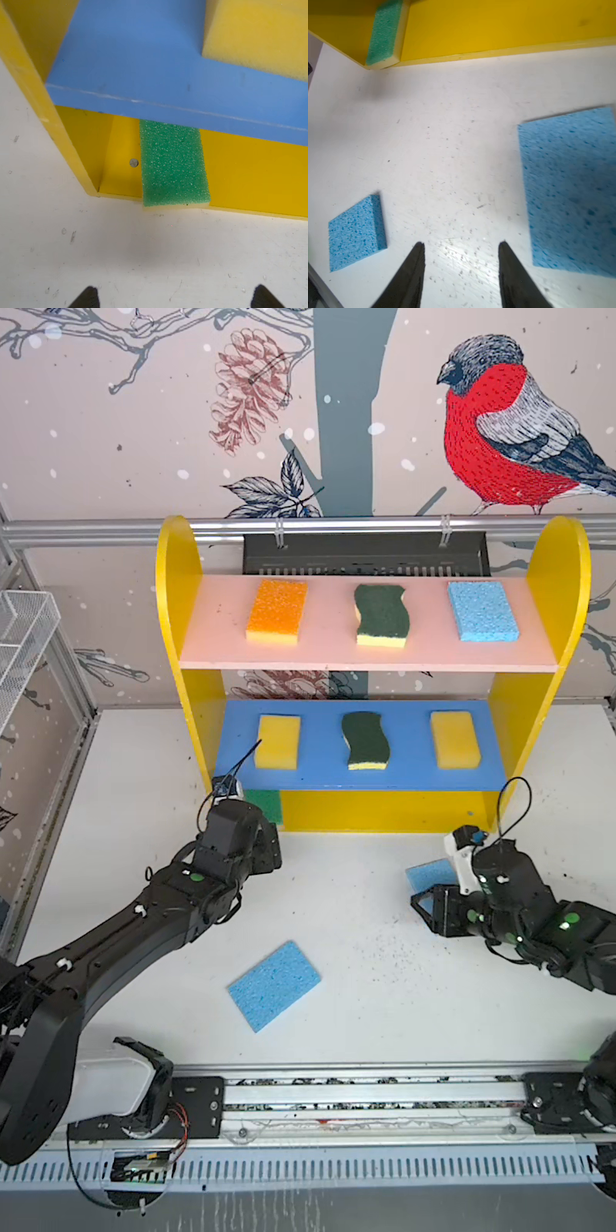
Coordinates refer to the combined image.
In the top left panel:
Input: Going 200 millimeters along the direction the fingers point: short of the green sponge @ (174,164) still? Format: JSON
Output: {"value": false}
